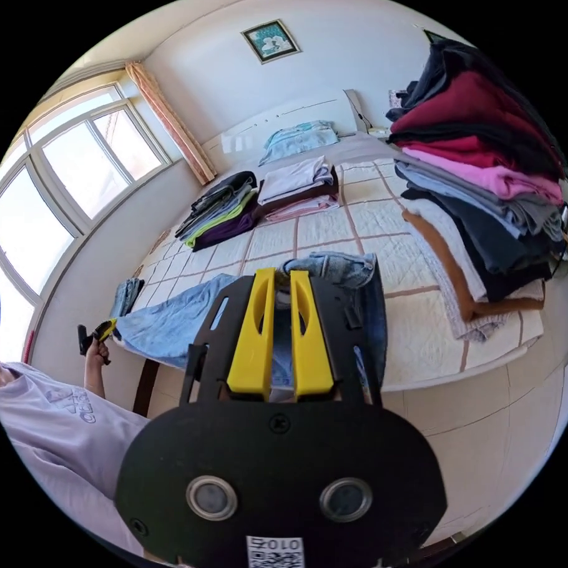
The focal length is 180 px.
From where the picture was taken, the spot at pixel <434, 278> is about 34.4 centimeters away.
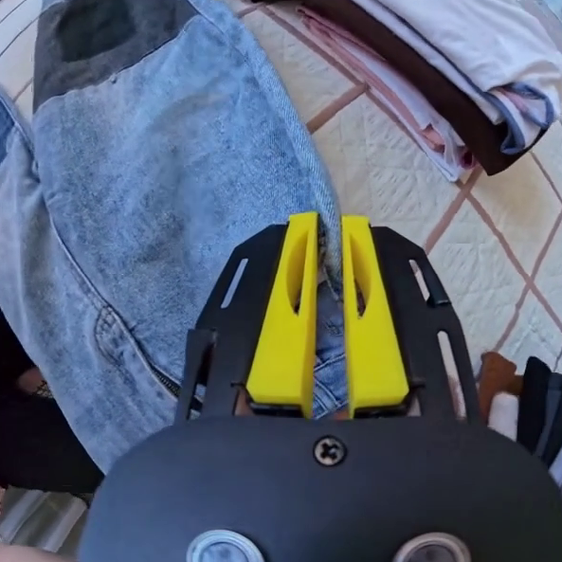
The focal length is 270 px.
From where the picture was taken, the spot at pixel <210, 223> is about 25.8 centimeters away.
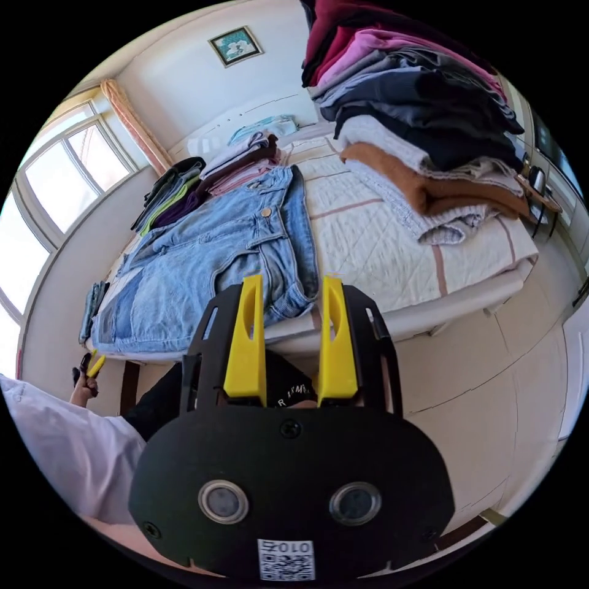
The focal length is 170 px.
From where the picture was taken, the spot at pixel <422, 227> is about 19.5 centimeters away.
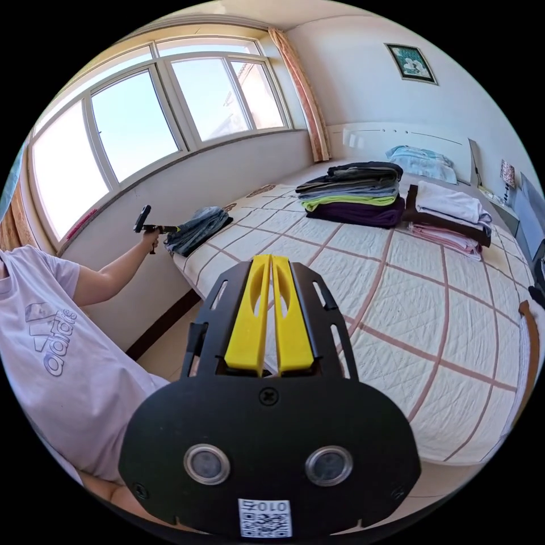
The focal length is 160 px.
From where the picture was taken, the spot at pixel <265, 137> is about 136.1 centimeters away.
